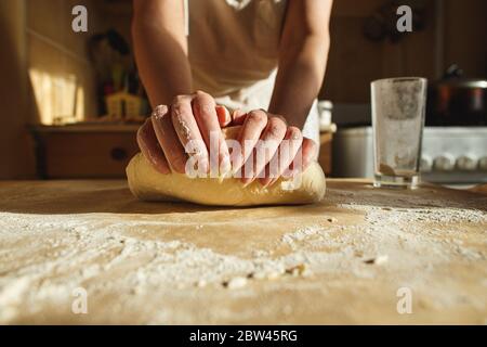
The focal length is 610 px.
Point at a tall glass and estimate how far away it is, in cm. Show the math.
Pixel: (398, 130)
Endpoints: (395, 187), (400, 78)
Span in the image = sqrt((400 - 395)**2 + (187 - 78)**2) = 109 px
Real span ~ 14.2 cm
Distance from the camera = focal length * real span / span in the image = 610 * 14.2 / 109 = 79.5 cm
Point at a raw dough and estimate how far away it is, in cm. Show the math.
Pixel: (222, 189)
Endpoints: (129, 182), (324, 193)
Span in the image = sqrt((324 - 129)**2 + (193 - 182)**2) = 195 px
Real span ~ 21.2 cm
Distance from the camera = focal length * real span / span in the image = 610 * 21.2 / 195 = 66.3 cm
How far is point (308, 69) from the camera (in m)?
0.798
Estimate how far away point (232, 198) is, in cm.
65.4
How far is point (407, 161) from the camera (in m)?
0.806
